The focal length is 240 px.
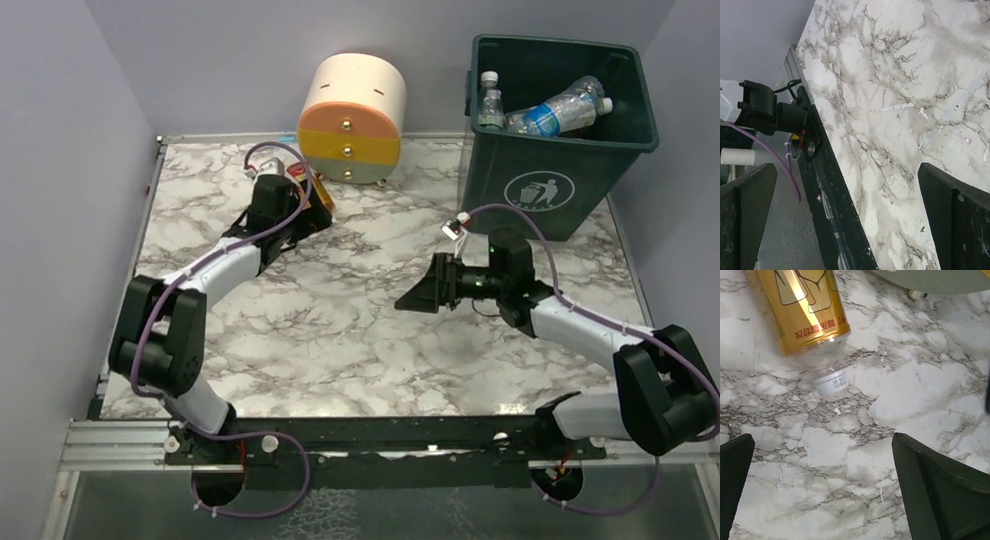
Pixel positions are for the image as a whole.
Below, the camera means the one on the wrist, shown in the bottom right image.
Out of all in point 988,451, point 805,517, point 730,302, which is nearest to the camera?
point 730,302

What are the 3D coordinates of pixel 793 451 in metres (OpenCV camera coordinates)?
(-0.062, 0.047, 0.239)

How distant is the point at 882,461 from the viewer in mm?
299

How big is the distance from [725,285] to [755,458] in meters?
0.156

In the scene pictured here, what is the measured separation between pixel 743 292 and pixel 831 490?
0.703 ft

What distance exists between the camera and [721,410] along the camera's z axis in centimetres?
20.3

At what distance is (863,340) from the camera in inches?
11.16

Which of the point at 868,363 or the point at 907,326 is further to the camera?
the point at 907,326

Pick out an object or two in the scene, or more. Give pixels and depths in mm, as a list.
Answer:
- gold-labelled bottle (801, 304): 179 mm

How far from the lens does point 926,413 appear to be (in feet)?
1.114

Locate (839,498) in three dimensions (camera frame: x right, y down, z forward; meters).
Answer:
(-0.017, 0.103, 0.267)

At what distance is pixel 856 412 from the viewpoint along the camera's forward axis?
27.9 cm

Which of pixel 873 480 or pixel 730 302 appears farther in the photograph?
pixel 873 480

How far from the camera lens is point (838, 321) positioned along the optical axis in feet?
0.633

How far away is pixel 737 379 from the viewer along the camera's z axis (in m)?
0.210

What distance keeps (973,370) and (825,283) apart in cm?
29.6

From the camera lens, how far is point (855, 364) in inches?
10.93

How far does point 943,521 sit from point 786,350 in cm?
16.1
